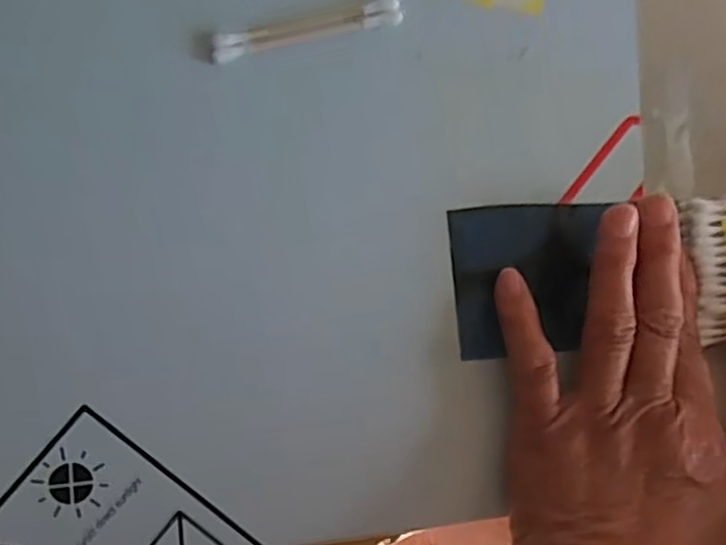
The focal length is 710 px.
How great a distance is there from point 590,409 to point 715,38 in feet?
0.59

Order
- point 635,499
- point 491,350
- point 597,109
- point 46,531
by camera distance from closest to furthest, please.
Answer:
point 46,531 < point 635,499 < point 491,350 < point 597,109

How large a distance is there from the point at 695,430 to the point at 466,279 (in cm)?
10.3

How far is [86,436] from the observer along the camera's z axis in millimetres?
235

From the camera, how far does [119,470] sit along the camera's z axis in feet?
0.78

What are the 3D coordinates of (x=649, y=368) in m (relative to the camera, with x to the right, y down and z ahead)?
(0.108, 0.038, 0.274)

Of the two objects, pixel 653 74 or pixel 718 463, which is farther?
pixel 653 74

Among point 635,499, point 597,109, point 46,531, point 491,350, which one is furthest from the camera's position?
point 597,109

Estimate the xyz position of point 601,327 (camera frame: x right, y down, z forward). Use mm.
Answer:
(90, 23, 274)

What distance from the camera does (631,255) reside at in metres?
0.28

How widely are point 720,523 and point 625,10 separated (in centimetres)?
21.0

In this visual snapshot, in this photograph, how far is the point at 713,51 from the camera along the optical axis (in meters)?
0.34

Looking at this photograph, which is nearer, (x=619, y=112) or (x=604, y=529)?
(x=604, y=529)

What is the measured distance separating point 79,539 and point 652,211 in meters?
0.25

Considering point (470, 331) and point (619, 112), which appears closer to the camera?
point (470, 331)

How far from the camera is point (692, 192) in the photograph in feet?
1.05

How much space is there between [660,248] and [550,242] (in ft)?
0.14

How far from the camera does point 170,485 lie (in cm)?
24.2

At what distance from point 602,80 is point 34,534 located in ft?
0.92

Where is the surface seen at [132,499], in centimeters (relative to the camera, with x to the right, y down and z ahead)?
(-8.2, 8.0, 23.8)

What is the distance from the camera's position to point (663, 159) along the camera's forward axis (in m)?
0.32

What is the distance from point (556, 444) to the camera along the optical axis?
10.39 inches

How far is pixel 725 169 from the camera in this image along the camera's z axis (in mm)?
331
